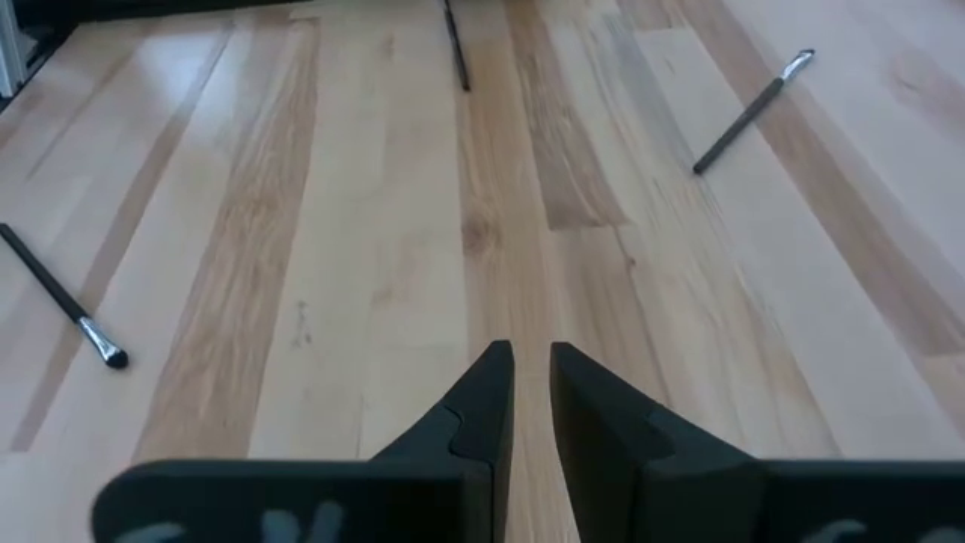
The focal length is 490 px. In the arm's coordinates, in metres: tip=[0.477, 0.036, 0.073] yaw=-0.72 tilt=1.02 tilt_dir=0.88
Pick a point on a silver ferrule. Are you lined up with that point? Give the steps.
Silver ferrule: pixel (805, 55)
Where the gripper would land if lowered vertically: (523, 471)
Offset right in the picture ~ 0.197 m
Offset up in the picture ~ 0.258 m
Picture right, in the arm's axes = (cos(yaw), sin(yaw)) = (cos(-0.72), sin(-0.72)) = (0.752, -0.659)
Picture up, in the arm's axes = (-sin(yaw), cos(yaw)) = (0.659, 0.752)
Move = offset right * picture right + offset up * picture up = 0.197 * (0.752, -0.659) + 0.258 * (0.659, 0.752) = (0.318, 0.064) m
New position = tip + move = (0.477, 0.036) + (0.318, 0.064) = (0.795, 0.100) m
Distance to move = sqrt(0.318**2 + 0.064**2) = 0.324 m
Lined up (within 0.02 m)? 0.324 >= 0.02, so no
